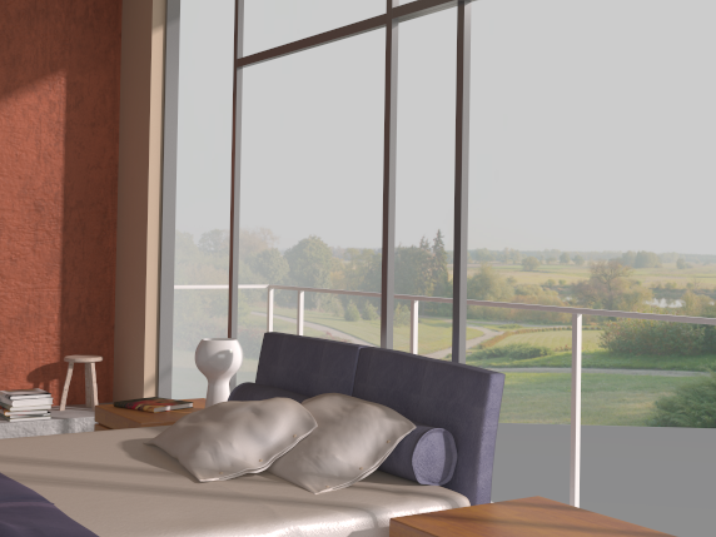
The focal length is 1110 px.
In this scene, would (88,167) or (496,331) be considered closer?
(88,167)

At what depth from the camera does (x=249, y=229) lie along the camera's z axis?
24513 mm

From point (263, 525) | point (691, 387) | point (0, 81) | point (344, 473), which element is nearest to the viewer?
point (263, 525)

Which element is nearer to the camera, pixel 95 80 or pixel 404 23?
pixel 95 80

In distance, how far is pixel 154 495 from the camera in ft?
11.6

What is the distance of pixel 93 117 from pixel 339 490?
4.74 m

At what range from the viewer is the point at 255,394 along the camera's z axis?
15.2ft

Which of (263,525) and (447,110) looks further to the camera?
(447,110)

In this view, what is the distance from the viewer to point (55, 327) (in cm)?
754

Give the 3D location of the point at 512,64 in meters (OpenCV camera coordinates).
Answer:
(3.33, -4.40, 23.60)

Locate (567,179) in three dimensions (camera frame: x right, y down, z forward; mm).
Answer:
(4485, -1899, 23453)

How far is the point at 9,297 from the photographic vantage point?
7.38 meters

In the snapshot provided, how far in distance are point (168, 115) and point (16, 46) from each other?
1.09 meters

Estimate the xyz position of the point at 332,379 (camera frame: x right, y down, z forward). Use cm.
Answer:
(-10, 45, 450)

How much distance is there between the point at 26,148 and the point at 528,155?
56.6 feet

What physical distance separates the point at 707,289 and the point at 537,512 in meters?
20.9

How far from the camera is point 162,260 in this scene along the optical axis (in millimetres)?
7259

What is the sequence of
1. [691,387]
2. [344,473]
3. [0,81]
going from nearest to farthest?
[344,473] → [0,81] → [691,387]

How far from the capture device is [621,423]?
76.7 ft

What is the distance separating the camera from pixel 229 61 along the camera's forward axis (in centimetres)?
2452

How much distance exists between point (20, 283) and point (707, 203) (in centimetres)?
1837

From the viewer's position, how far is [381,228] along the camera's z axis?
2407cm

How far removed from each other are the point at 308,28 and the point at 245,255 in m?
5.17
